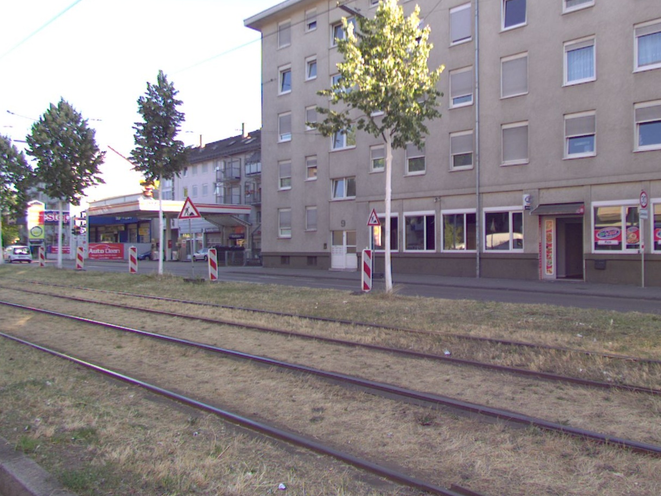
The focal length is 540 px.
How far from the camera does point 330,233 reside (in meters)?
28.7

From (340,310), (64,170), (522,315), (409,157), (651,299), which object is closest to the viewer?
(522,315)

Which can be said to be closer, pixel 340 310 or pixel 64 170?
pixel 340 310

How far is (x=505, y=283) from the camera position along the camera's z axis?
20086 millimetres

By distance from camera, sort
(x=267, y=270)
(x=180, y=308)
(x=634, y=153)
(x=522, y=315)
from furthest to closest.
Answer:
(x=267, y=270), (x=634, y=153), (x=180, y=308), (x=522, y=315)

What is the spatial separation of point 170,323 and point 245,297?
14.5ft

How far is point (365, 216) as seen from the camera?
2683 centimetres

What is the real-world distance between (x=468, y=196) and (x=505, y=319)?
14122 mm

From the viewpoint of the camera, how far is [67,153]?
27359mm

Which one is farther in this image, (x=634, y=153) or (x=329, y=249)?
(x=329, y=249)

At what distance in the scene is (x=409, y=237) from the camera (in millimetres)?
29202

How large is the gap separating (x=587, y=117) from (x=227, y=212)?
39.1m

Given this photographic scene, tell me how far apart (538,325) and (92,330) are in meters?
7.30

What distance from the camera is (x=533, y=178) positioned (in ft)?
67.3

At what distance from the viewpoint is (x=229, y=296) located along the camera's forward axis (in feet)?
49.5

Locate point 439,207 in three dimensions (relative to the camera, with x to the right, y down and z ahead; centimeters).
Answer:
(486, -177, 2372)

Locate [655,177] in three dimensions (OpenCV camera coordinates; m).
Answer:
(11.03, -2.32, 17.38)

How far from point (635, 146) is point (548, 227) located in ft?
13.8

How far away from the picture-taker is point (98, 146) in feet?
94.1

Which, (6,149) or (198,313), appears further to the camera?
(6,149)

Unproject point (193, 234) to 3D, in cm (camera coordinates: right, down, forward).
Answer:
(-1696, -169, 6872)

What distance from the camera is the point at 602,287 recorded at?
1763 centimetres

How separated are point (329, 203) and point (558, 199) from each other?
12.4 m
